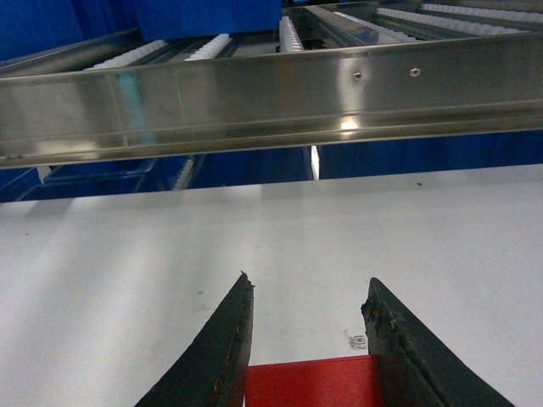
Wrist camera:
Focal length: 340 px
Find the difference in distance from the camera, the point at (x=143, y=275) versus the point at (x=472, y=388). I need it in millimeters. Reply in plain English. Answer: Around 310 mm, I think.
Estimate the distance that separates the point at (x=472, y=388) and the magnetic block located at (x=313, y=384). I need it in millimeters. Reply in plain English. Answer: My estimate is 32 mm.
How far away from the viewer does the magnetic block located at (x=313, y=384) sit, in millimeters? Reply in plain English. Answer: 76 mm, roughly.
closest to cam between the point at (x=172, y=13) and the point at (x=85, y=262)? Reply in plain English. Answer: It looks like the point at (x=85, y=262) is nearer.
